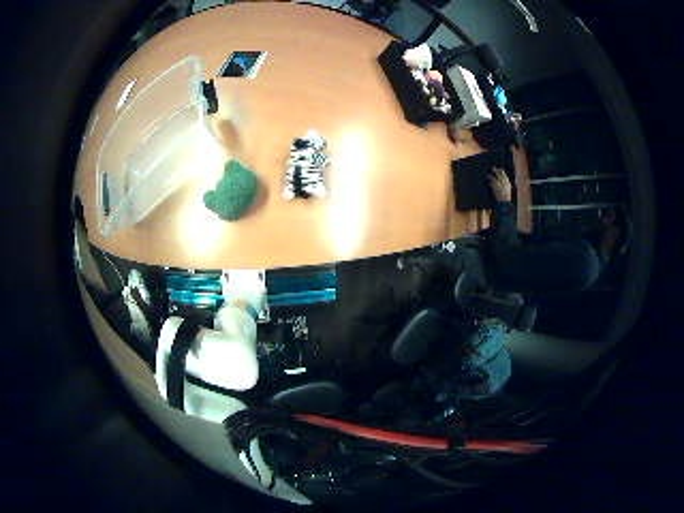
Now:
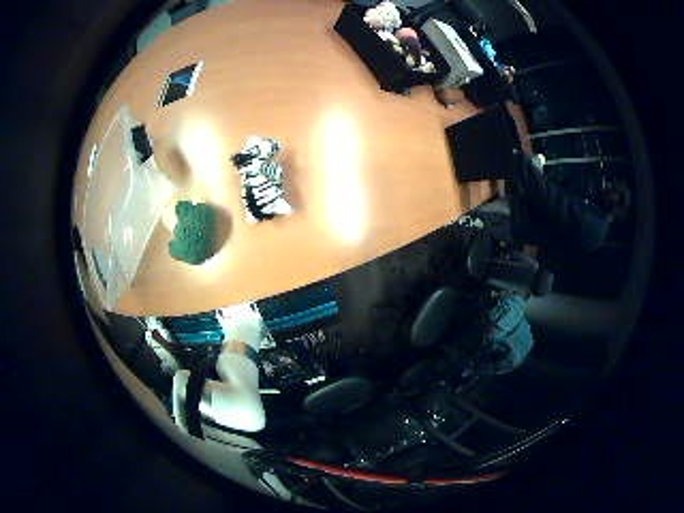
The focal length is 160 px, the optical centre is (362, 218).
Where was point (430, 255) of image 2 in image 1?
[420, 279]
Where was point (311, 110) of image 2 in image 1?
[351, 123]
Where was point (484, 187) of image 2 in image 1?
[478, 218]
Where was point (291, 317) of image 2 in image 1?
[291, 296]
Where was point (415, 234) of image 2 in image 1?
[416, 243]
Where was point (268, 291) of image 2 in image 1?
[282, 262]
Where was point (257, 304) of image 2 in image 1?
[266, 274]
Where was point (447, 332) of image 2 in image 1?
[427, 354]
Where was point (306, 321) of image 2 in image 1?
[304, 303]
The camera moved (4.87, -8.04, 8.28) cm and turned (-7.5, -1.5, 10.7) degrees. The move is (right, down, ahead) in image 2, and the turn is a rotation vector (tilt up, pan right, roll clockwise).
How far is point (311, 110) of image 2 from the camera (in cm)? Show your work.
Match in image 1: (351, 123)
Lens distortion: too large to triangulate
Depth ≈ 37.4 cm
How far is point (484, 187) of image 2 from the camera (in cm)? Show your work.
Match in image 1: (478, 218)
Lens distortion: too large to triangulate
Depth ≈ 82.2 cm
